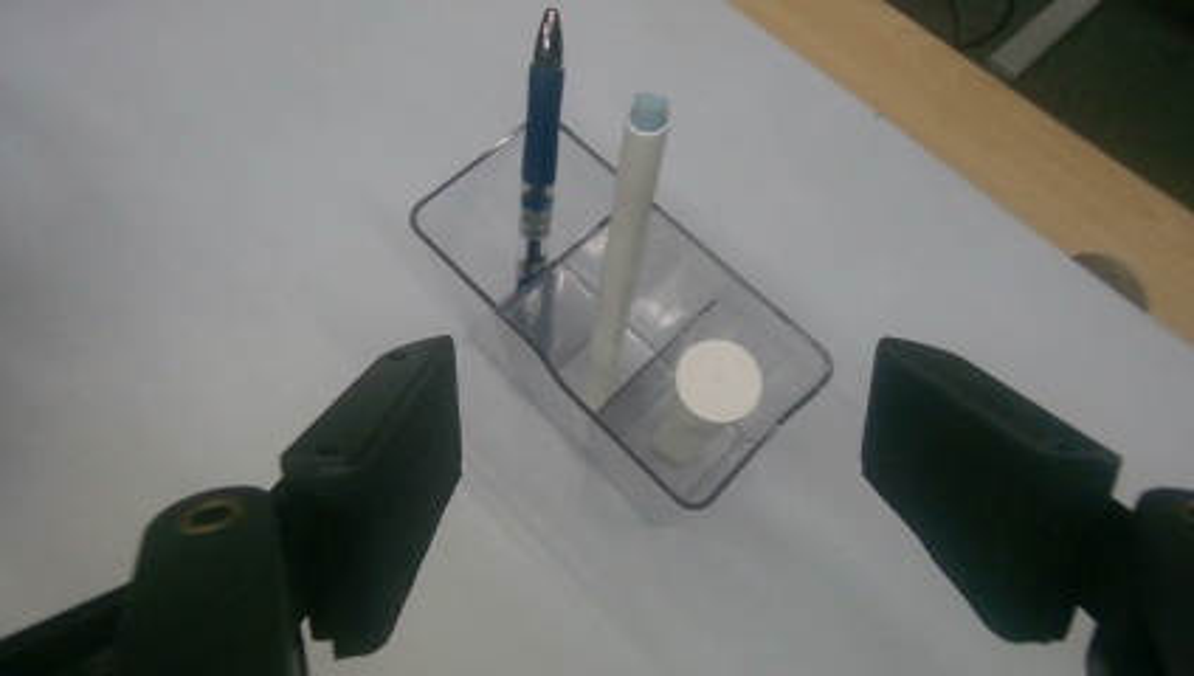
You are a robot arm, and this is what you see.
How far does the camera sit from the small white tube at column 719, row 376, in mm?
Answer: 190 mm
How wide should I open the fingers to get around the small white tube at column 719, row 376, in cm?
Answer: 2.0 cm
